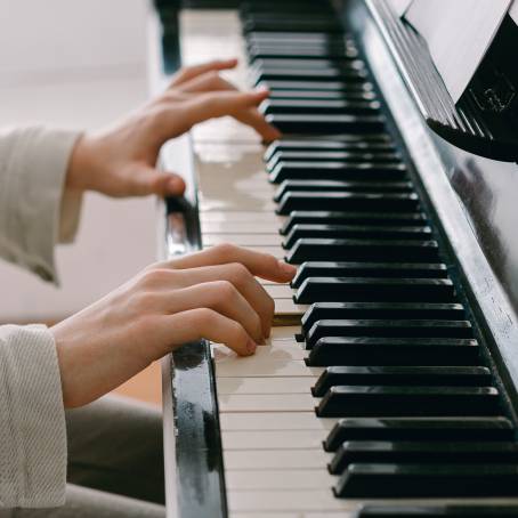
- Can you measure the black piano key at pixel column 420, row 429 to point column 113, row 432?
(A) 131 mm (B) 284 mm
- (B)
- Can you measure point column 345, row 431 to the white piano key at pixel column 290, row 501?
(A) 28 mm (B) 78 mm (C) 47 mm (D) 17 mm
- (C)
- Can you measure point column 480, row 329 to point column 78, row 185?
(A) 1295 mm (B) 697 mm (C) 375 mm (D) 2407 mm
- (C)
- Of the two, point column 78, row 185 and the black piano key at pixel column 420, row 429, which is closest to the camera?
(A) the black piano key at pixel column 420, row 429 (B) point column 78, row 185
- (A)
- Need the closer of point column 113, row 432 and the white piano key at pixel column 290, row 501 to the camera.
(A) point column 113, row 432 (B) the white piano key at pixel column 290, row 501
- (B)
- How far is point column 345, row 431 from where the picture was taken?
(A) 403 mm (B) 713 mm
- (B)
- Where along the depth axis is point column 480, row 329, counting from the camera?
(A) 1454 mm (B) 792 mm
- (B)
